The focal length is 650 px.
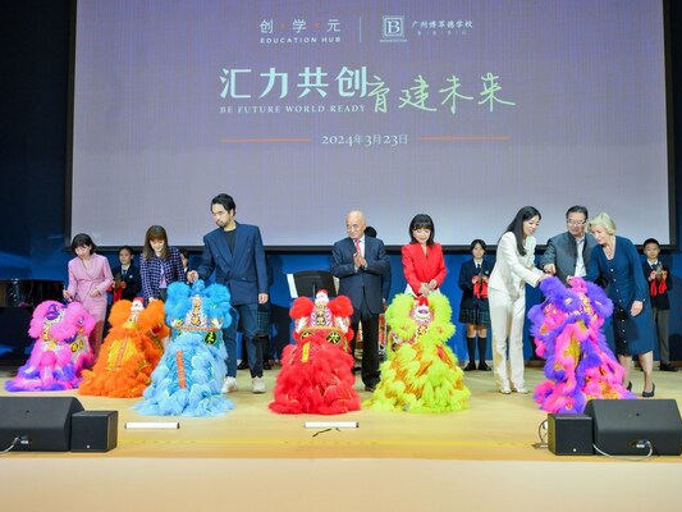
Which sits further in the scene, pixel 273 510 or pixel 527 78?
pixel 527 78

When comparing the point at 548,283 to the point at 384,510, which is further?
the point at 548,283

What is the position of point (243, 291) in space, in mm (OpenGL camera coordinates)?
(-819, -297, -5475)

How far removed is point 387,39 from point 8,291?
16.2 feet

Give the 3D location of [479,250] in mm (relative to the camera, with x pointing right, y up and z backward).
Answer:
(1557, 65, -7262)

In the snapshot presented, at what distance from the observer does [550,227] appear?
7.52 m

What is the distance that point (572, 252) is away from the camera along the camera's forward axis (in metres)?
5.37

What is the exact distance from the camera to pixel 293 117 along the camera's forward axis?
7670 mm

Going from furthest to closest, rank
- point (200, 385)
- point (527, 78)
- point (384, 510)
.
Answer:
point (527, 78) > point (200, 385) > point (384, 510)

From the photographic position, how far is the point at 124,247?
764 cm

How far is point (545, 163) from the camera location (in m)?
7.52

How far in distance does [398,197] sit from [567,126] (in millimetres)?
2138

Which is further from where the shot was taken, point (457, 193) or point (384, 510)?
point (457, 193)

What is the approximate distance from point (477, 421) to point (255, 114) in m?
4.86

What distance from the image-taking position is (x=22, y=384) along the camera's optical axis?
227 inches

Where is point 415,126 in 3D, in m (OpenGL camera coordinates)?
(0.87, 1.52, -7.58)

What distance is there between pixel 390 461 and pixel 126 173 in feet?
19.9

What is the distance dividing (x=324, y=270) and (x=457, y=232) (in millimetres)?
1638

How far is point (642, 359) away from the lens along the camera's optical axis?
5111 mm

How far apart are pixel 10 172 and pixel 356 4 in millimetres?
4834

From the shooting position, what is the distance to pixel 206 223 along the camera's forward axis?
7770mm

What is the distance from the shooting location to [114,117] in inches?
311

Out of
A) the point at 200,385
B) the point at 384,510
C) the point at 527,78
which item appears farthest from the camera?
the point at 527,78
